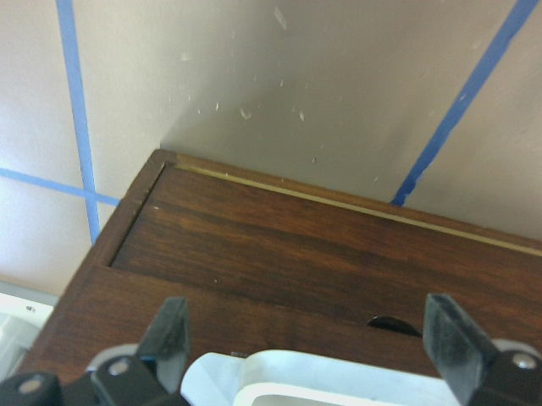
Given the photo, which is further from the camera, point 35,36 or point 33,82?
point 33,82

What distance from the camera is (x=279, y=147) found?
0.913ft

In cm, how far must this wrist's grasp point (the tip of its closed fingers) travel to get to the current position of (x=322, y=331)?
4.6

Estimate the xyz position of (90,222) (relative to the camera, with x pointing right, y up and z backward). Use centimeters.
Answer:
(-17.4, -1.9, -36.6)

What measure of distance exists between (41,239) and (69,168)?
4.79 inches

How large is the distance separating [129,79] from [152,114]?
0.027 metres

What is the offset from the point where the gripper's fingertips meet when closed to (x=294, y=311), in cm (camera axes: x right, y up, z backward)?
(-0.3, -1.7, -4.2)

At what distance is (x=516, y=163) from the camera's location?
0.852 ft

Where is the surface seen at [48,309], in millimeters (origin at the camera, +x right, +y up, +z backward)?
(-274, -130, -472)

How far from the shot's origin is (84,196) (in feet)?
1.123

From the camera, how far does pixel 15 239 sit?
40.5 centimetres

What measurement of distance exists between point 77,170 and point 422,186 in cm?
27.0

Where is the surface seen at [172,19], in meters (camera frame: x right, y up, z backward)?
(-0.061, 0.105, -0.227)

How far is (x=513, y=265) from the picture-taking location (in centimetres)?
28.4

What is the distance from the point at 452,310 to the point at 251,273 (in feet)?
0.409

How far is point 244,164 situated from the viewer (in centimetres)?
29.3

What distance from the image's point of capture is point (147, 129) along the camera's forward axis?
0.284 m

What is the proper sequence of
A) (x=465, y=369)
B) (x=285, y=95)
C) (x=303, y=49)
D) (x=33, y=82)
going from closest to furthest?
(x=465, y=369), (x=303, y=49), (x=285, y=95), (x=33, y=82)

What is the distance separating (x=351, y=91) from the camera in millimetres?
242

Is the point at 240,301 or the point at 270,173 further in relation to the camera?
the point at 270,173

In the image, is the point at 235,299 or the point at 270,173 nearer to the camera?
the point at 235,299

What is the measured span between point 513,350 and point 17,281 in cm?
51.9

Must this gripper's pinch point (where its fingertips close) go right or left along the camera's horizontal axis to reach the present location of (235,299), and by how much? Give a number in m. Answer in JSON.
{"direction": "left", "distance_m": 0.033}

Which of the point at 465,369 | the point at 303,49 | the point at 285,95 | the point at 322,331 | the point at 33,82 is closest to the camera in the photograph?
the point at 465,369

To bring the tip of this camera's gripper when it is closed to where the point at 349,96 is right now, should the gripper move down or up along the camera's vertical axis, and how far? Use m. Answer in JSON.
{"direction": "up", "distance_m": 0.104}

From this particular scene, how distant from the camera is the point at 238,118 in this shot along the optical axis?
0.876ft

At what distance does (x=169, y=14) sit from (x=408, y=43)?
13.6 cm
